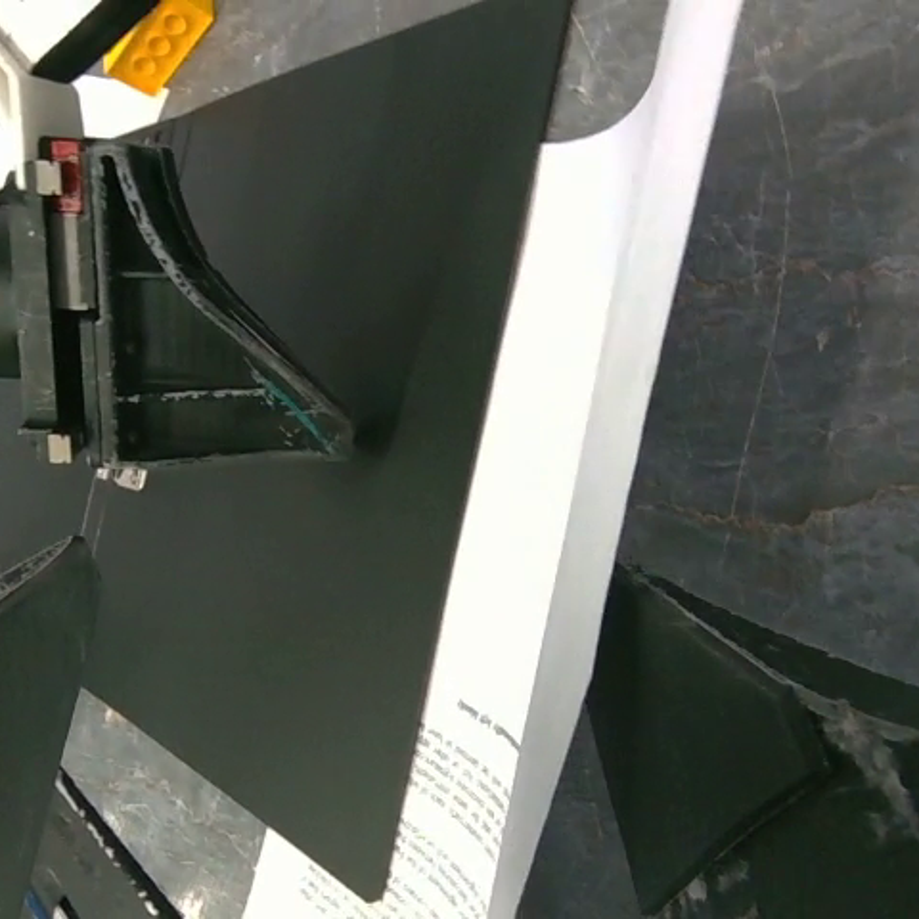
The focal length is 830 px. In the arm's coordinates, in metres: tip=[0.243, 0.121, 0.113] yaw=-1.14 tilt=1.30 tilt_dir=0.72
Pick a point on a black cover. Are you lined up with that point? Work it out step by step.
Black cover: pixel (355, 167)
Spot straight below the gripper: (612, 604)
Error right in the image ~ -0.091 m
Error up in the image ~ 0.183 m
Image right, in the arm's axes = (cos(yaw), sin(yaw)) = (cos(-1.14), sin(-1.14)) = (0.418, -0.909)
Image up, in the arm's axes = (-sin(yaw), cos(yaw)) = (0.909, 0.418)
Move = error right * image right + error up * image up = -0.091 * (0.418, -0.909) + 0.183 * (0.909, 0.418) = (0.128, 0.159) m
New position = tip + move = (0.243, 0.121) + (0.128, 0.159) = (0.371, 0.280) m
Length of the move = sqrt(0.128**2 + 0.159**2) = 0.204 m
Lined up (within 0.02 m)? 0.204 >= 0.02, so no
